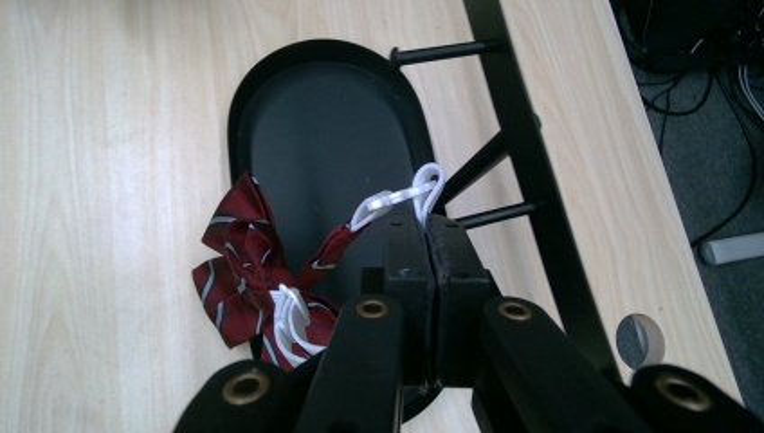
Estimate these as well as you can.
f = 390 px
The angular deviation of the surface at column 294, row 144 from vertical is 89°.
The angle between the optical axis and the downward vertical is 16°.
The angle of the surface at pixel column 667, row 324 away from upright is 90°.
